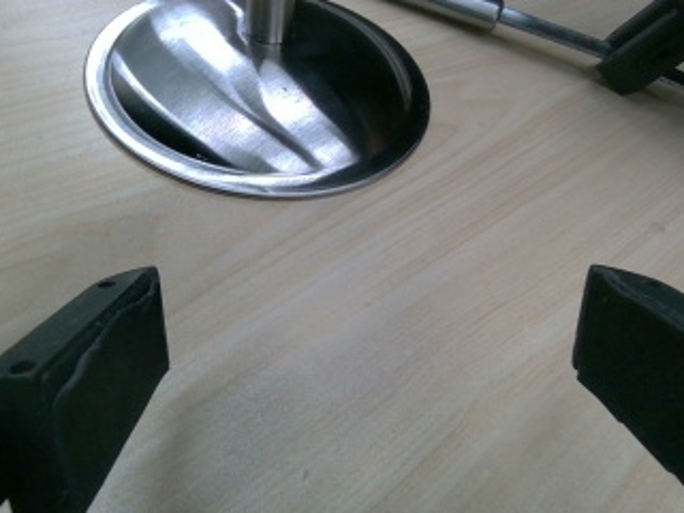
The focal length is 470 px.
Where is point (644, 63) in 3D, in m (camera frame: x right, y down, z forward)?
(0.153, -0.098, 0.240)

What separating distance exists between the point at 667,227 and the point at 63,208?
0.774ft

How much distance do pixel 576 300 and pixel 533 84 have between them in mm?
130

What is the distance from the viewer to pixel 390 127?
19.7 cm

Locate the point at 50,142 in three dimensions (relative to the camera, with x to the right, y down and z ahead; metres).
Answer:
(-0.107, -0.042, 0.165)

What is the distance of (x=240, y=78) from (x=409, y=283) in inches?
4.39

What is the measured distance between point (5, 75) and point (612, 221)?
25.3cm

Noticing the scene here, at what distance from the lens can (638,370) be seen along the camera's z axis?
81 mm

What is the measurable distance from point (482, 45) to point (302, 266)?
0.18 m

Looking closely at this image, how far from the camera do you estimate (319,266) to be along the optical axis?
0.512 ft

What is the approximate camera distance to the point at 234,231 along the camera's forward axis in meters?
0.16

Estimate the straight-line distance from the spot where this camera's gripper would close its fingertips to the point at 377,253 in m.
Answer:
0.05

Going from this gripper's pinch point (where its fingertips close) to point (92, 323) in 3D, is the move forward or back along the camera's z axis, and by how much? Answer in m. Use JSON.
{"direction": "back", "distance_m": 0.046}

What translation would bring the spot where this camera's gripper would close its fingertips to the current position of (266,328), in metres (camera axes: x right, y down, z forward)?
(-0.028, 0.014, 0.026)

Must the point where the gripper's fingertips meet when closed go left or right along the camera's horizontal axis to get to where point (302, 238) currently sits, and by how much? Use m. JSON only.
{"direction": "left", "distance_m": 0.019}

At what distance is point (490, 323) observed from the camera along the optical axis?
0.512ft

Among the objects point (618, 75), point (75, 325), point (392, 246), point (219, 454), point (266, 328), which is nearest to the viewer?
point (75, 325)

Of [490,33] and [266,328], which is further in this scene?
[490,33]

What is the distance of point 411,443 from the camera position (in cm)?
13.0

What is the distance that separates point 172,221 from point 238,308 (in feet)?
0.13

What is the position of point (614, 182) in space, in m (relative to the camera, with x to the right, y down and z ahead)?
(0.121, -0.033, 0.211)

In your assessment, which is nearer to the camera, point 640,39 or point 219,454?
point 219,454

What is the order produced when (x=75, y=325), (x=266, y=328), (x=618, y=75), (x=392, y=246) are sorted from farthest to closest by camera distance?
(x=618, y=75)
(x=392, y=246)
(x=266, y=328)
(x=75, y=325)

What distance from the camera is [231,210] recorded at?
0.16 meters

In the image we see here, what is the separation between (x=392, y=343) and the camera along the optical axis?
0.477ft

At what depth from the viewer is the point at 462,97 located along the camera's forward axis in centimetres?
22.5
